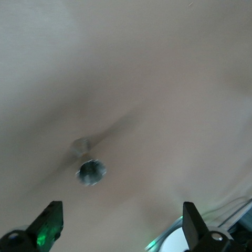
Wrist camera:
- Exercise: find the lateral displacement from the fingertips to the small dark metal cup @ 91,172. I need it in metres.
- 0.070m to the left
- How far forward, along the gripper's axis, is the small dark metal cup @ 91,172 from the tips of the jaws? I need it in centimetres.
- Roughly 19.3cm
